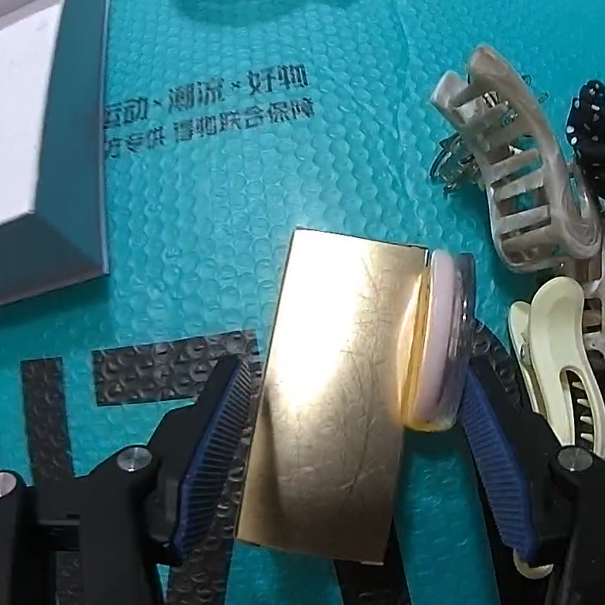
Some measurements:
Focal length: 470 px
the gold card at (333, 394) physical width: 0.036 m
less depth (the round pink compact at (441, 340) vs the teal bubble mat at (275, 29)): the round pink compact
